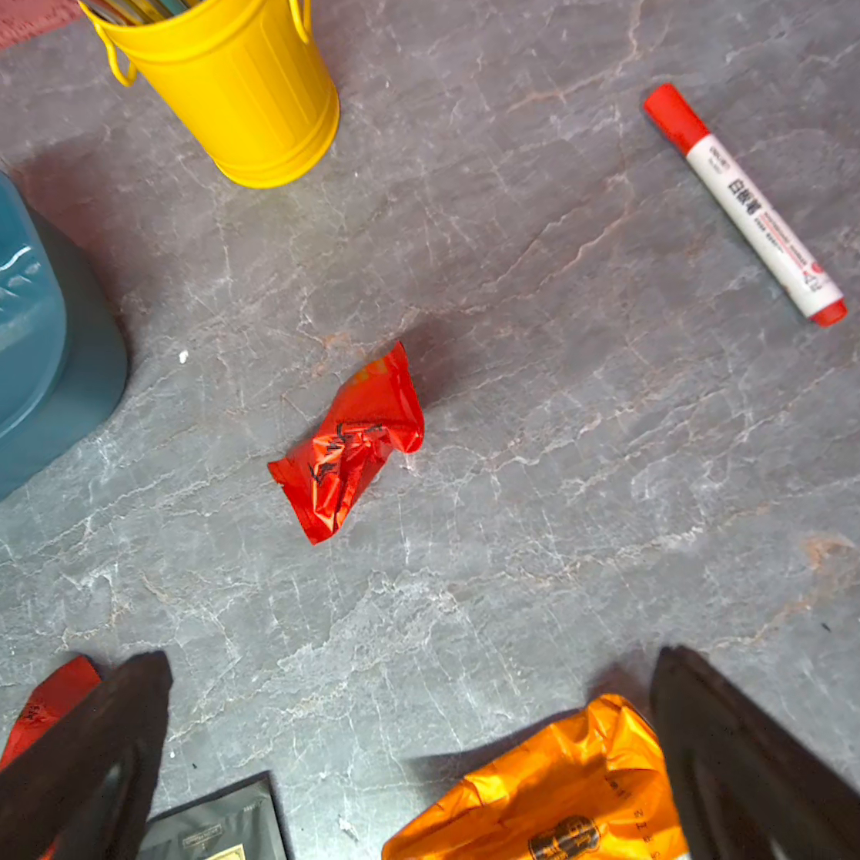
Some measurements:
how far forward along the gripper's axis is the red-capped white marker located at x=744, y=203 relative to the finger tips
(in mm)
211 millimeters.
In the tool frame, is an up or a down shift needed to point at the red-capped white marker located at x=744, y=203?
Up.
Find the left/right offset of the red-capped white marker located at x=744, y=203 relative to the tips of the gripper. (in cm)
Right 16.9 centimeters.
